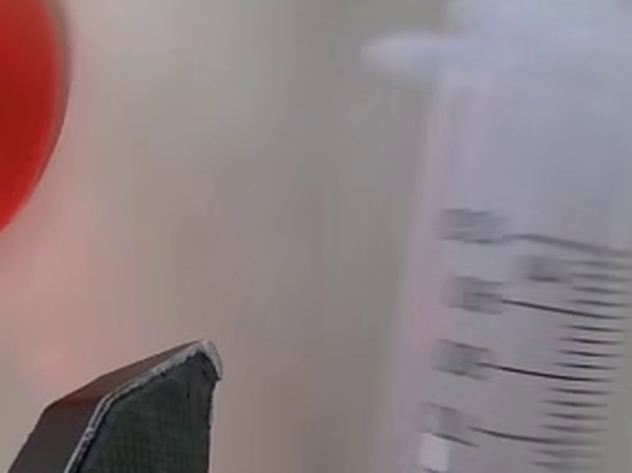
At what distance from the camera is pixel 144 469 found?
0.267ft

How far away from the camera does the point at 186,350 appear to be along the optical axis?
10.3 centimetres

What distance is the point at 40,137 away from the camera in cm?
17.8

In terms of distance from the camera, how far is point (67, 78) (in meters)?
0.176

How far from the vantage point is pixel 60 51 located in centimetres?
17.7

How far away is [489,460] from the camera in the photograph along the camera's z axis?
0.410ft

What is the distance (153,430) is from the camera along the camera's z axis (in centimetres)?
8.5

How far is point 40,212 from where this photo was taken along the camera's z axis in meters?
0.175
